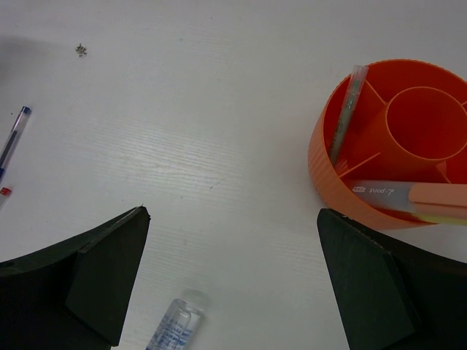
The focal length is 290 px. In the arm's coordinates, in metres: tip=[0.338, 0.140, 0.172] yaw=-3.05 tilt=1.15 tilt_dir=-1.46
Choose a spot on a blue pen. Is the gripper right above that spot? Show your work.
Blue pen: at (17, 130)
Spot straight below the gripper: (240, 237)
Offset right in the image ≈ -0.283 m
Offset up in the image ≈ 0.132 m
Image right, in the arm's axes = (cos(yaw), sin(yaw)) = (cos(-3.05), sin(-3.05)) = (-0.996, -0.091)
Image up, in the arm's axes = (-sin(yaw), cos(yaw)) = (0.091, -0.996)
Move = offset right × image right + offset up × image up = -0.283 × (-0.996, -0.091) + 0.132 × (0.091, -0.996) = (0.294, -0.106) m
Target = tip + move = (0.338, 0.140) + (0.294, -0.106) = (0.632, 0.034) m
Distance to move = √(0.294² + (-0.106)²) = 0.313 m
Lined up (within 0.02 m)? 0.313 ≥ 0.02, so no
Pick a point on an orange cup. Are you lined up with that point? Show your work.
Orange cup: at (419, 130)
Spot straight below the gripper: (240, 237)
Offset right in the image ≈ 0.163 m
Offset up in the image ≈ 0.087 m
Image right, in the arm's axes = (cos(yaw), sin(yaw)) = (cos(-3.05), sin(-3.05)) = (-0.996, -0.091)
Image up, in the arm's axes = (-sin(yaw), cos(yaw)) = (0.091, -0.996)
Move = offset right × image right + offset up × image up = 0.163 × (-0.996, -0.091) + 0.087 × (0.091, -0.996) = (-0.154, -0.101) m
Target = tip + move = (0.338, 0.140) + (-0.154, -0.101) = (0.184, 0.039) m
Distance to move = √((-0.154)² + (-0.101)²) = 0.184 m
Lined up (within 0.02 m)? 0.184 ≥ 0.02, so no
